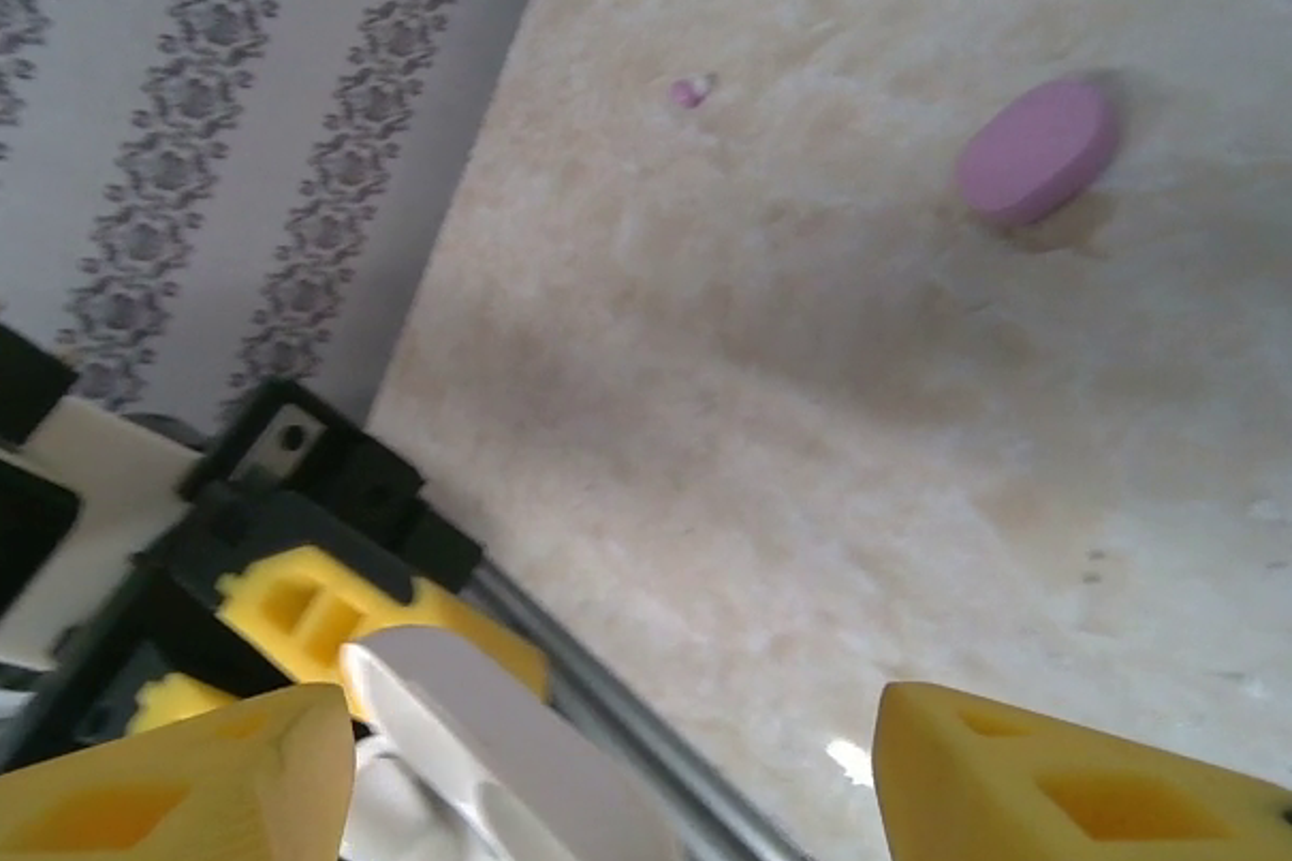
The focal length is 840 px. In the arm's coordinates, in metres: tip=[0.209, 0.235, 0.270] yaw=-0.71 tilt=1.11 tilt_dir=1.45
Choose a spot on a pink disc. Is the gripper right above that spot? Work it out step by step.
Pink disc: at (1051, 142)
Going straight down, the gripper lands at: (1234, 737)
Offset right in the picture: about -0.002 m
Offset up in the picture: about 0.211 m
Picture right, in the arm's axes = (cos(yaw), sin(yaw)) = (cos(-0.71), sin(-0.71)) = (0.758, -0.652)
Picture up, in the arm's axes = (-sin(yaw), cos(yaw)) = (0.652, 0.758)
Move = offset right * picture right + offset up * picture up = -0.002 * (0.758, -0.652) + 0.211 * (0.652, 0.758) = (0.136, 0.161) m
New position = tip + move = (0.209, 0.235) + (0.136, 0.161) = (0.345, 0.396) m
Distance to move = sqrt(0.136^2 + 0.161^2) = 0.211 m
Lined up (within 0.02 m)? 0.211 >= 0.02, so no
